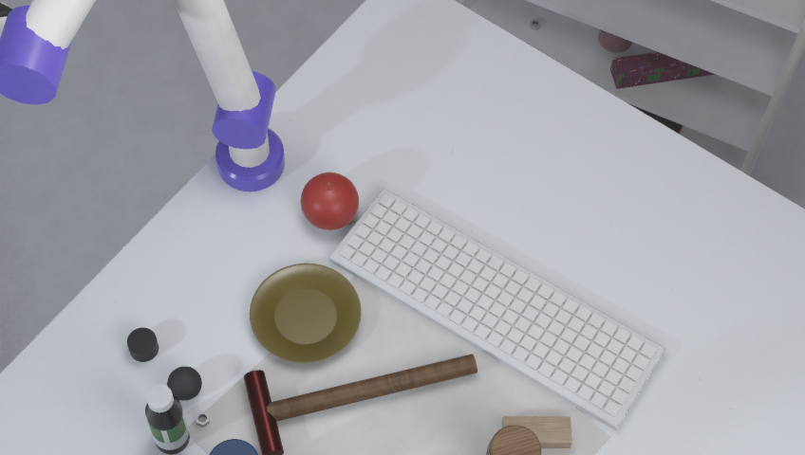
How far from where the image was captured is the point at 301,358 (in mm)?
1832

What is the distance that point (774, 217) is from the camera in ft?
6.456

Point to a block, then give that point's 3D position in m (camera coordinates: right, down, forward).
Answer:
(545, 429), at (0.176, 0.250, 1.786)

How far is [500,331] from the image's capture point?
1.854 m

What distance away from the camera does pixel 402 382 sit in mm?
1808

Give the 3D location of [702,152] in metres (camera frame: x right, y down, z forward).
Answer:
(0.418, -0.105, 2.018)

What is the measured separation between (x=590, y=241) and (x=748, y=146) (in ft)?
2.832

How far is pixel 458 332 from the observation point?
6.091ft

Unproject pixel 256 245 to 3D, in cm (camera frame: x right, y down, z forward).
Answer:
(-19.4, 2.3, 192.9)

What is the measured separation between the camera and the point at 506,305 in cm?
187.3

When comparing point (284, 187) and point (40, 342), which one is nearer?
point (40, 342)

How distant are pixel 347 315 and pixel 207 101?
4.606 ft

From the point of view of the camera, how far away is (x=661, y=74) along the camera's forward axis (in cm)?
273.8

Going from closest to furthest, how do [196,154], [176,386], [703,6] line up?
1. [176,386]
2. [703,6]
3. [196,154]

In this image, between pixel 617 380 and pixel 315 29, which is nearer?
pixel 617 380

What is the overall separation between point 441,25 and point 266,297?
51.3cm

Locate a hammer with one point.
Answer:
(340,395)

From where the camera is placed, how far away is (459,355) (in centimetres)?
185.4

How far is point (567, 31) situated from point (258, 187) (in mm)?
1054
